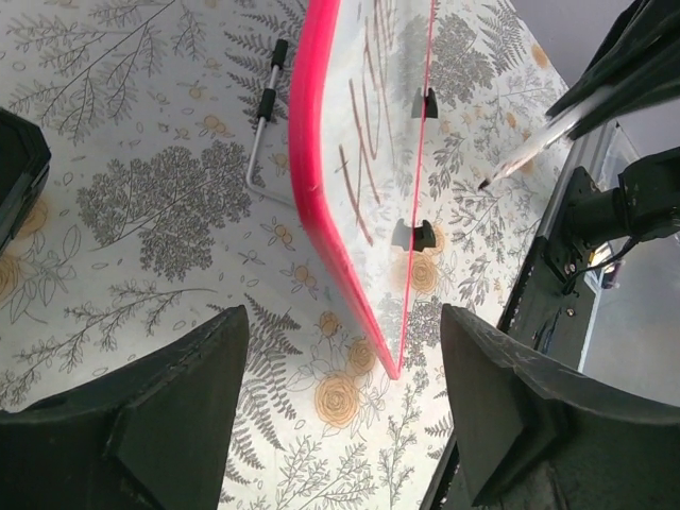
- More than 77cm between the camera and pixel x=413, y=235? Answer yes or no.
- no
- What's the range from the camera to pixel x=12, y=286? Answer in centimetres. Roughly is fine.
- 25cm
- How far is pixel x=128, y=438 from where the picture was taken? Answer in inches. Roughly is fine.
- 3in
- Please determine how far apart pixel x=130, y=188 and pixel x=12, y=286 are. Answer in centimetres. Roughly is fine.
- 9cm
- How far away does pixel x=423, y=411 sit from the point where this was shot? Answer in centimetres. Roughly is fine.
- 39cm
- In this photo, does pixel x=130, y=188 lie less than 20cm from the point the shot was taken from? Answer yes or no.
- no
